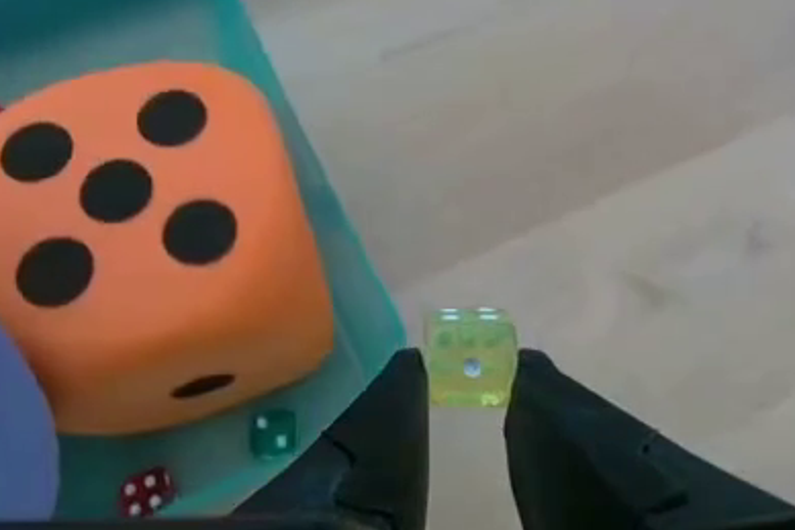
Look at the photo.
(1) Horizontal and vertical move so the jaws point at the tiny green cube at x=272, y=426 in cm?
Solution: 5.3cm left and 6.8cm down.
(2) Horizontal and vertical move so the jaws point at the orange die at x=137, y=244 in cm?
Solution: 7.0cm left and 0.7cm up.
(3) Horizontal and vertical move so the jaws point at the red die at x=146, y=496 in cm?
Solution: 9.0cm left and 8.3cm down.
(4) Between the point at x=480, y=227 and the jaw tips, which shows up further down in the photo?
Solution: The jaw tips.
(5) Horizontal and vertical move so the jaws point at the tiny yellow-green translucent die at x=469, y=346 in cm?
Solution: 0.0cm right and 0.7cm up.
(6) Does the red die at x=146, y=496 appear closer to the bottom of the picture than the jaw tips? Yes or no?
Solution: Yes.
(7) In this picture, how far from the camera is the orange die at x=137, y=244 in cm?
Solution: 14.9cm.
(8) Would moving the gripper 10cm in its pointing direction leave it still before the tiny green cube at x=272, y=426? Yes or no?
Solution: No.
